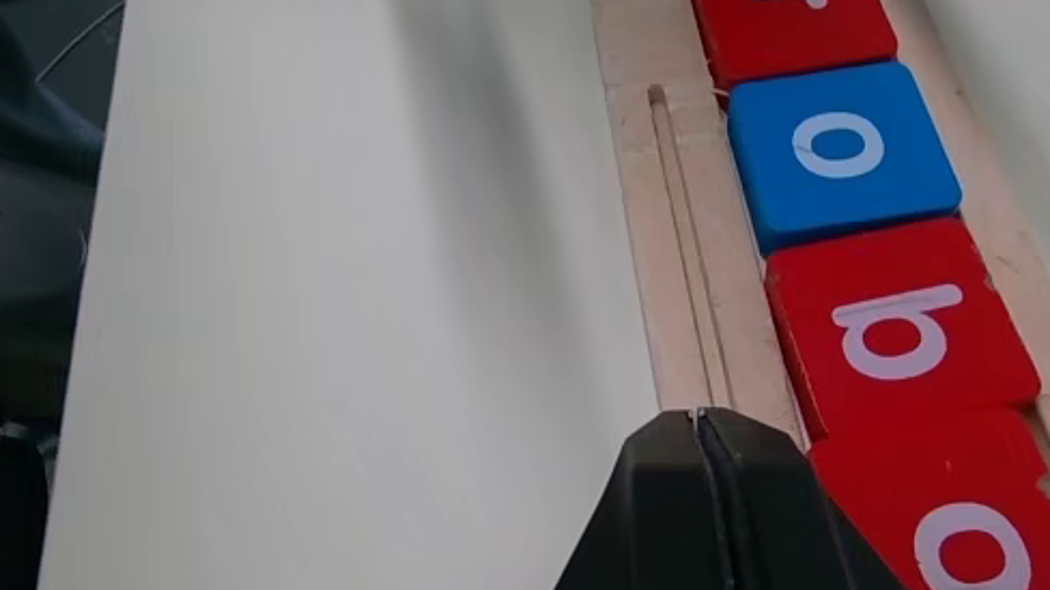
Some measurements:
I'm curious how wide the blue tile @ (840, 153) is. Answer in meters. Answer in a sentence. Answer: To grasp the blue tile @ (840, 153), the gripper must open about 0.031 m.
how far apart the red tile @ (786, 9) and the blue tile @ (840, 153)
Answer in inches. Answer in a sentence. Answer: In the real scene, the red tile @ (786, 9) and the blue tile @ (840, 153) are separated by 1.3 in, point to point.
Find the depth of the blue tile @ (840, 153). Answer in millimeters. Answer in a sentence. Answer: The camera is separated from the blue tile @ (840, 153) by 130 mm.
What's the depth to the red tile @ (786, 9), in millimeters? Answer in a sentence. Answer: The red tile @ (786, 9) lies at roughly 145 mm from the camera.
